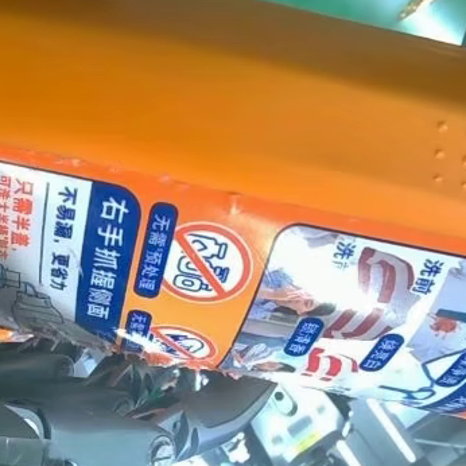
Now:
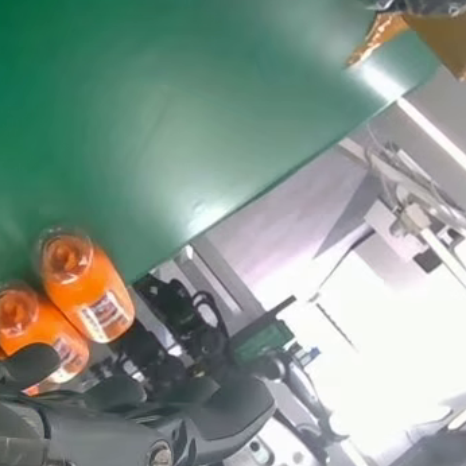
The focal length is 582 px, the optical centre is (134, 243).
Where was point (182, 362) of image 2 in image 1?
hidden
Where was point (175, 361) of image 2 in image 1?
hidden
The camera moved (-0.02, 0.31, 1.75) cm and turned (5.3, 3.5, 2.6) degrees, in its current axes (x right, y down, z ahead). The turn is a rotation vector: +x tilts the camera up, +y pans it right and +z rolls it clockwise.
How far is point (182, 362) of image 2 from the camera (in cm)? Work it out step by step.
Same point in image 1: hidden, so can't triangulate
Depth ≈ 182.4 cm
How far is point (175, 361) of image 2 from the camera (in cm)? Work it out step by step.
Same point in image 1: hidden, so can't triangulate
Depth ≈ 182.3 cm
